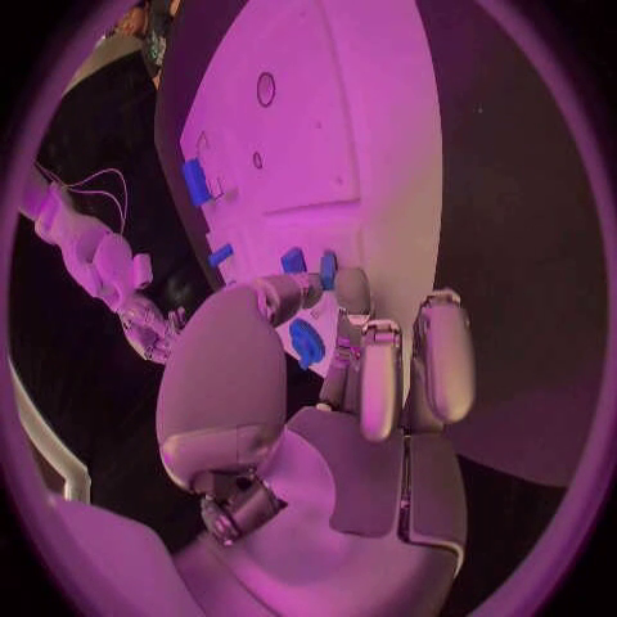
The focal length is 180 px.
Measured from the camera, the farther of the spot at column 318, row 228 and the spot at column 379, row 206 is the spot at column 318, row 228.
Between the spot at column 264, row 207 and the spot at column 250, row 229, the nearer to the camera turns out to be the spot at column 264, row 207.
The distance between the camera and the spot at column 323, row 170 comes out to 10.2 cm.
The spot at column 268, row 223 lies at roughly 16.8 cm from the camera.
